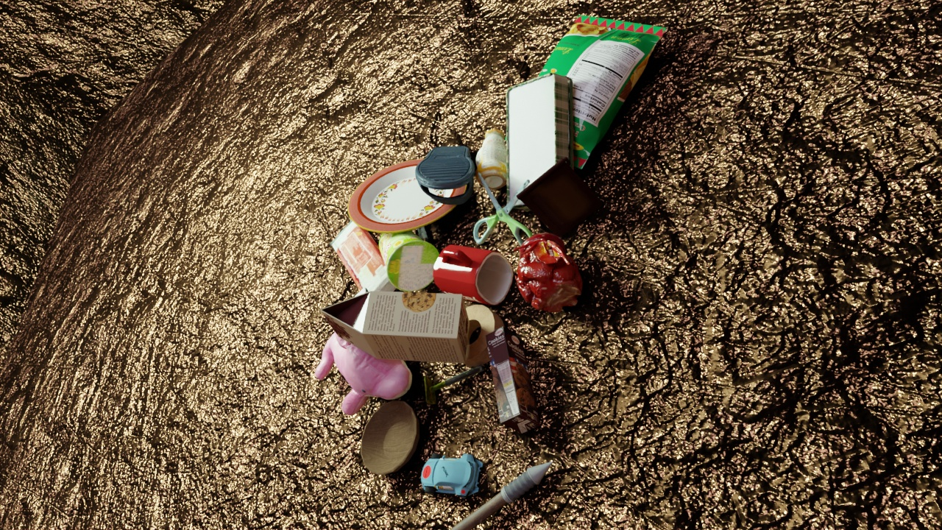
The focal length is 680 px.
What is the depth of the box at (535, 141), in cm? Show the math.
Edges: (565, 76), (510, 195)
True span across the view ≈ 21.0 cm
Apparent span = √((565 - 510)² + (195 - 76)²) = 131 px
Distance = focal length × true span / apparent span = 680 × 21.0 / 131 = 109.0 cm
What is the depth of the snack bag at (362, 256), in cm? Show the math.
Edges: (349, 222), (393, 290)
True span across the view ≈ 15.8 cm
Apparent span = √((393 - 349)² + (290 - 222)²) = 81 px
Distance = focal length × true span / apparent span = 680 × 15.8 / 81 = 132.6 cm
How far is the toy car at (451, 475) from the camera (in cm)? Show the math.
Edges: (420, 475), (479, 475)
True span across the view ≈ 8.4 cm
Apparent span = 479 - 420 = 59 px
Distance = focal length × true span / apparent span = 680 × 8.4 / 59 = 96.8 cm
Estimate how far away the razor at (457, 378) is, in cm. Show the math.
Edges: (423, 380), (483, 369)
True span across the view ≈ 9.4 cm
Apparent span = √((483 - 423)² + (380 - 369)²) = 61 px
Distance = focal length × true span / apparent span = 680 × 9.4 / 61 = 104.8 cm
